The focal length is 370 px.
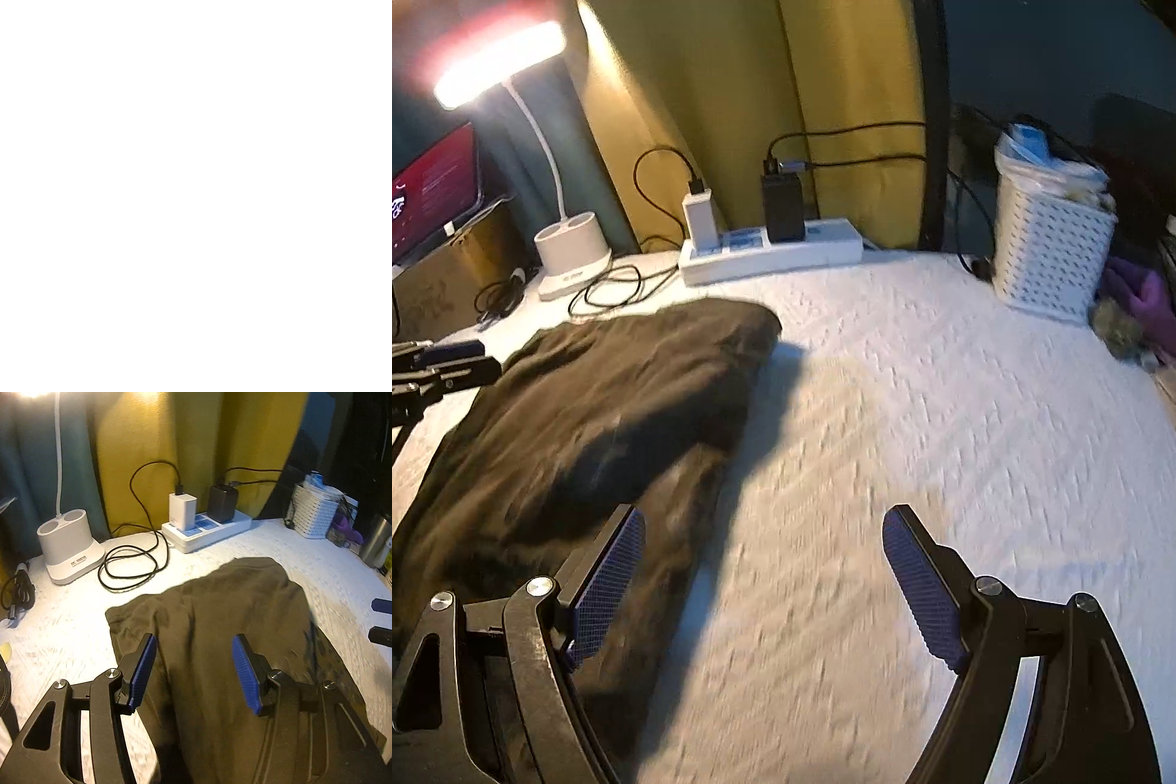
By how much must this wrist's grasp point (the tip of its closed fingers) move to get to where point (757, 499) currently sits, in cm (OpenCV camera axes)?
(-0.9, 1.4, 6.9)

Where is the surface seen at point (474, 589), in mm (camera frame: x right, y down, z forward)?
(-177, 111, 133)

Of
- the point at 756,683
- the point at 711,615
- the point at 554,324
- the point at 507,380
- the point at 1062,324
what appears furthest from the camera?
the point at 554,324

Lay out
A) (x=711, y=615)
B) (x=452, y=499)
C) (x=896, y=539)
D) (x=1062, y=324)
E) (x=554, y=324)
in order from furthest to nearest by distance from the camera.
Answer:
(x=554, y=324) > (x=1062, y=324) > (x=452, y=499) > (x=711, y=615) > (x=896, y=539)

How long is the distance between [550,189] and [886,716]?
0.597 m

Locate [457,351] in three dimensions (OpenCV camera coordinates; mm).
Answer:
(-239, -35, 193)

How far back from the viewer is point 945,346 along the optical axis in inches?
10.32

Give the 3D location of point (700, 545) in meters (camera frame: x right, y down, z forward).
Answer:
(-0.041, 0.077, 0.170)

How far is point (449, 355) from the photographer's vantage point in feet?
0.618

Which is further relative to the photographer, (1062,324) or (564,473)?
(1062,324)

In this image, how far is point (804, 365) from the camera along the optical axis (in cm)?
26.4

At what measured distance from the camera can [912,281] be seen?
1.084ft

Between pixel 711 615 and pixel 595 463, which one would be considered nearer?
pixel 711 615

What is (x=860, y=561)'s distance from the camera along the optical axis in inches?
6.48

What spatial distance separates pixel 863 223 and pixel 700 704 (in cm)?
43.1

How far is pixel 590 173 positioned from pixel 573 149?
0.041 m

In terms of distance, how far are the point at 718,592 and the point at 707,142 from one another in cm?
39.2

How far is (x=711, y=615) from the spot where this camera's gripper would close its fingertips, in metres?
0.074

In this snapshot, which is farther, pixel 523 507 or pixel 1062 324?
pixel 1062 324

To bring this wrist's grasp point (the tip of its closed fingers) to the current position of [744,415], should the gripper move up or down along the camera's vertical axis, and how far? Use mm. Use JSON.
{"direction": "up", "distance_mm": 30}

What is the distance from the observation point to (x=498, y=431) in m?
0.210

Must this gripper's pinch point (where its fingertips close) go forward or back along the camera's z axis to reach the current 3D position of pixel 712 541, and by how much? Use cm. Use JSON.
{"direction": "forward", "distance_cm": 5.2}

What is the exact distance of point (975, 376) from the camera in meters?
0.239

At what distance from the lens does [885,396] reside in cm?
23.6

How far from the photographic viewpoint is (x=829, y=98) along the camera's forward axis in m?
0.267

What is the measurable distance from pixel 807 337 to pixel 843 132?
21.3 centimetres
